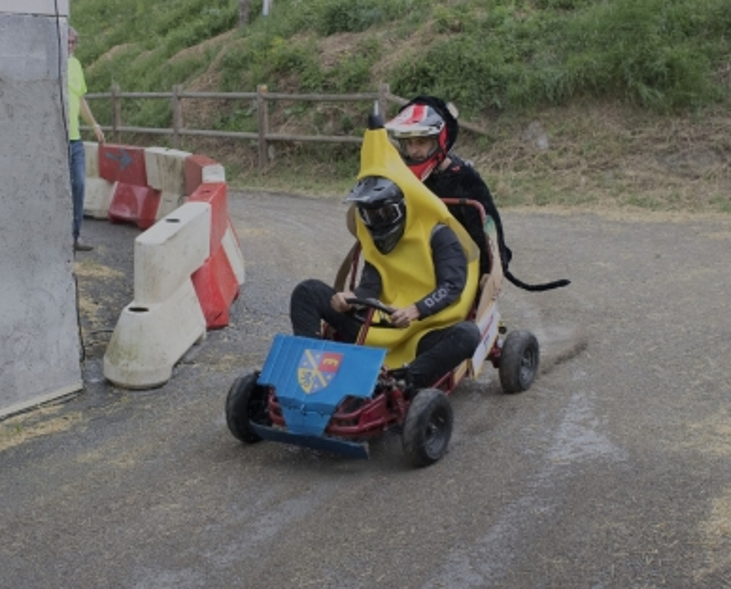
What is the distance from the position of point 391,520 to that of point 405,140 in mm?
2656

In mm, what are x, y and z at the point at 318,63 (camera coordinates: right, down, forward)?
(-825, -4042, 20565)

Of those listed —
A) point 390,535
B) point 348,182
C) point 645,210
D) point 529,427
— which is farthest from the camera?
point 348,182

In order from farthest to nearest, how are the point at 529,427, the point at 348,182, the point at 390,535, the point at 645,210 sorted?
1. the point at 348,182
2. the point at 645,210
3. the point at 529,427
4. the point at 390,535

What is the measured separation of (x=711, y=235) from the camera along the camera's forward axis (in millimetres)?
12812

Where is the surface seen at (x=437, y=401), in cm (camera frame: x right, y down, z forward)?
(37, 55, 607)

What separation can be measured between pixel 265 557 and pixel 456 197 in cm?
299

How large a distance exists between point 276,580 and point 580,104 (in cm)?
1382

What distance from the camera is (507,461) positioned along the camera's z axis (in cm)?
616

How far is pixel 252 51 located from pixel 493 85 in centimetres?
557

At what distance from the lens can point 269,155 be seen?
19.7m

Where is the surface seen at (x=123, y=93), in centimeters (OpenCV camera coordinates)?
(-468, -389, 2276)

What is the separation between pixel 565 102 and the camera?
17687 millimetres

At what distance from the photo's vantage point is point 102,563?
5053 millimetres

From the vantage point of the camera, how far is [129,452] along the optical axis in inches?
255

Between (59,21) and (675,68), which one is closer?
(59,21)

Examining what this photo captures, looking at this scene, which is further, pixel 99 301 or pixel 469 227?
pixel 99 301

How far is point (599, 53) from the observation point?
17.7 m

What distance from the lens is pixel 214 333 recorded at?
357 inches

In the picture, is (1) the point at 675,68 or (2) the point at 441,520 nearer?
(2) the point at 441,520

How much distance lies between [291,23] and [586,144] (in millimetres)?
7748

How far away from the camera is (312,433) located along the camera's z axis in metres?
6.09

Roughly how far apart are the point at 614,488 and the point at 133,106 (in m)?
19.2
